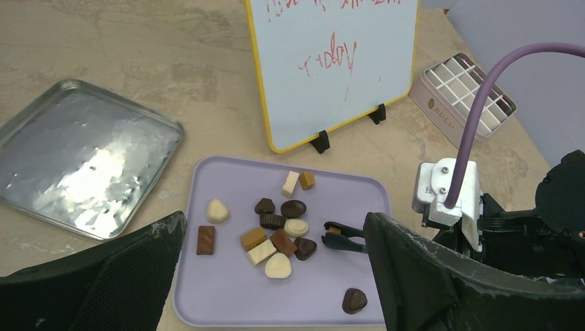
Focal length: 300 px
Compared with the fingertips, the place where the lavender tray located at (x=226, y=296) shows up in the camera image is lower.
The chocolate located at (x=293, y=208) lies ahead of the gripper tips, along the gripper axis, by 16 cm.
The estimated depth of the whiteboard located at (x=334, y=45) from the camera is 43 cm.
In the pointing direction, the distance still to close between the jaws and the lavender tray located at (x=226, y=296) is 4 cm.
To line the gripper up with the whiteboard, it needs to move 6 cm to the right.
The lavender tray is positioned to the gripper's left.
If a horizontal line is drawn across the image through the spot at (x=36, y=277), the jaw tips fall above it.
